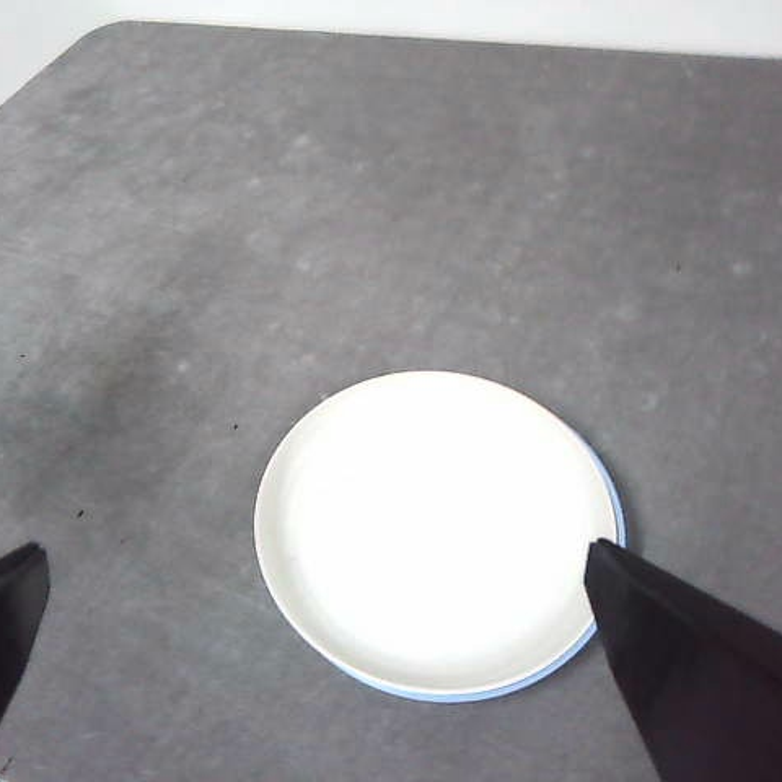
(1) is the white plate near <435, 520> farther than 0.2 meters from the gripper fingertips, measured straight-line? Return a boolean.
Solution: true
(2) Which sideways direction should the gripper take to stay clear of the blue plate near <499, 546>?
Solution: left
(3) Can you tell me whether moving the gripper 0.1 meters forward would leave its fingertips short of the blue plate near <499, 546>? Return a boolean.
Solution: true
